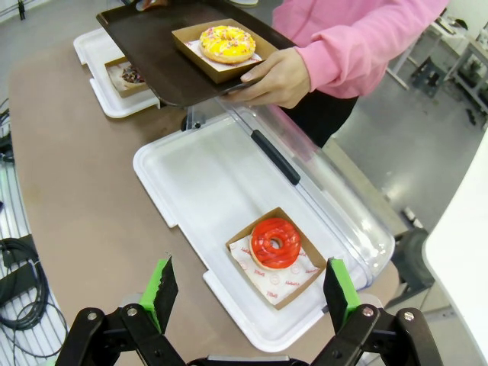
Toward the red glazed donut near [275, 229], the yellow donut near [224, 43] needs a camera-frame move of 86 millimetres right, 297 millimetres down and 91 millimetres forward.
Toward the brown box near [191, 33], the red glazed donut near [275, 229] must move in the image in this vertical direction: up.
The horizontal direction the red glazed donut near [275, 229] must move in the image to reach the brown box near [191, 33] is left.
